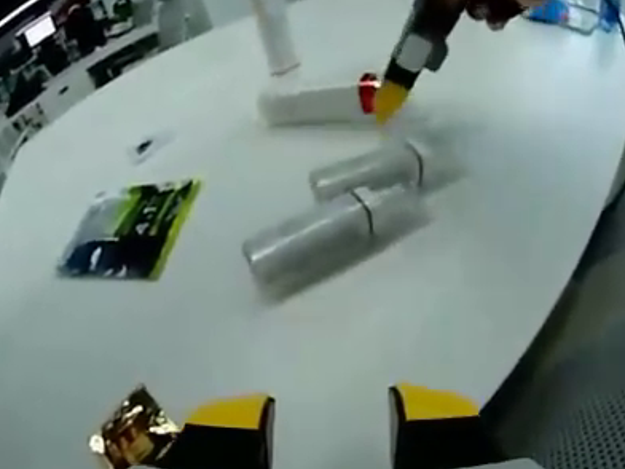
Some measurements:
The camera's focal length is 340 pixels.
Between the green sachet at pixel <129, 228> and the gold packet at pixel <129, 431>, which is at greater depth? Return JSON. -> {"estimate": "green sachet"}
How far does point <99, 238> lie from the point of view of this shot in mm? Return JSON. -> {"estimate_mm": 294}
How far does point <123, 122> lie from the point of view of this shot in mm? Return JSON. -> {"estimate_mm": 519}
